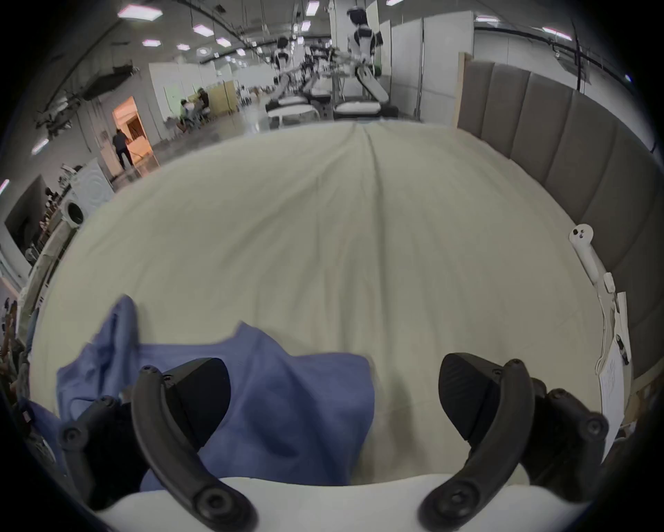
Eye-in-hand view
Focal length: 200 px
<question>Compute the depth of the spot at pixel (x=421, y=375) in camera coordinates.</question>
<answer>~11.8 centimeters</answer>
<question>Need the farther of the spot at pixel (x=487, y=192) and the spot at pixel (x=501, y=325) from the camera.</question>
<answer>The spot at pixel (x=487, y=192)</answer>
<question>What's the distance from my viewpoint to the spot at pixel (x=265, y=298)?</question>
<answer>~16.4 centimeters</answer>
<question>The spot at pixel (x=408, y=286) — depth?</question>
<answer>~16.5 centimeters</answer>
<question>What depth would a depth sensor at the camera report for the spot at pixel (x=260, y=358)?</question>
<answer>~13.0 centimeters</answer>
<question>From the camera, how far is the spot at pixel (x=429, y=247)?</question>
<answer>~19.1 centimeters</answer>
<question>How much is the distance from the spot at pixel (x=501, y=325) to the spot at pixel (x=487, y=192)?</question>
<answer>~25.7 centimeters</answer>
